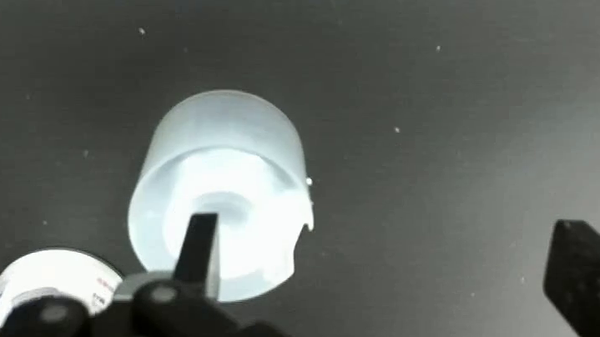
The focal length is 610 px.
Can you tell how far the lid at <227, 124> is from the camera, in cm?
20.2
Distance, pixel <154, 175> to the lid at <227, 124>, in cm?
3.0
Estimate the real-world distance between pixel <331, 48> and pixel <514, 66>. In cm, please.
6.9
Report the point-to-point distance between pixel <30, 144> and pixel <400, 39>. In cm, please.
14.5
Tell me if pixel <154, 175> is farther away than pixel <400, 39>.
No
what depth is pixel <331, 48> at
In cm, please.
22.2
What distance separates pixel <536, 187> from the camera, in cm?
25.6
